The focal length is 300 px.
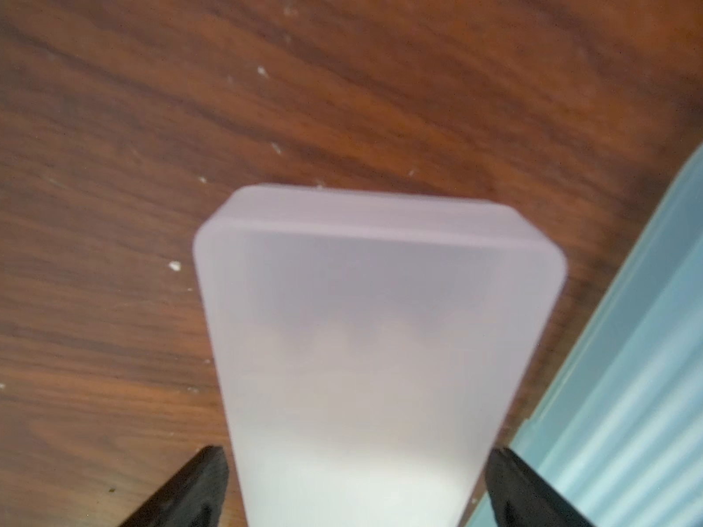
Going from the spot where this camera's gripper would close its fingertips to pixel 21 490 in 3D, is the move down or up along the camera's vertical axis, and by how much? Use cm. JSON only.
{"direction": "down", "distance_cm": 3.8}

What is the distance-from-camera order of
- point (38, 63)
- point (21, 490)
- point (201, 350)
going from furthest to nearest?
1. point (21, 490)
2. point (201, 350)
3. point (38, 63)

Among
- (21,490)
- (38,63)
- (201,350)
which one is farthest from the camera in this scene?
(21,490)

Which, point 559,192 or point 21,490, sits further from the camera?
point 21,490

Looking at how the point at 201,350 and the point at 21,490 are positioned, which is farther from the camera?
the point at 21,490

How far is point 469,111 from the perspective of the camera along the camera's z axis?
0.216 feet

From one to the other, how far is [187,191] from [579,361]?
0.123 meters

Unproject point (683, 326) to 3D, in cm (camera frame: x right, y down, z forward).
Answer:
(8.8, 1.6, 7.6)

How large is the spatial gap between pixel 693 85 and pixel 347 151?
2.94 inches

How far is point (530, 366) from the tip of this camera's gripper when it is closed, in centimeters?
6.2

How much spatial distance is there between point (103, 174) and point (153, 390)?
68 millimetres

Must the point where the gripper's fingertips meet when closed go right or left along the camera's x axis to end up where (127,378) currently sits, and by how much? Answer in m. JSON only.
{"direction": "left", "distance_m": 0.077}

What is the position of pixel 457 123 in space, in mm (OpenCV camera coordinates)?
(24, -29, 67)

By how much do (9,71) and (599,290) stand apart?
150 mm

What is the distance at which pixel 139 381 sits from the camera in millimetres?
100

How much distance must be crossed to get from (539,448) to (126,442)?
15.6cm

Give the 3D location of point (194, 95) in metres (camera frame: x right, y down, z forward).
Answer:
(-0.033, -0.033, 0.065)

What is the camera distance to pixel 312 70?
63mm

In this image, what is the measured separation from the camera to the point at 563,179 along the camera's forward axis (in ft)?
0.235

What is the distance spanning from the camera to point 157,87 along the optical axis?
2.55 inches

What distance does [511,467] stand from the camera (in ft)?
0.251

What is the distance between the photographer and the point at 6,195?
0.074 metres

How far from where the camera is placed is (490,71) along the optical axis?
0.063m

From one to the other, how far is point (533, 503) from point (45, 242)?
0.448ft

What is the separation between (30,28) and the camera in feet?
0.201

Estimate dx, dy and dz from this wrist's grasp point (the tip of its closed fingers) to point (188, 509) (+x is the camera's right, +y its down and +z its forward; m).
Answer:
(-0.041, 0.001, -0.023)
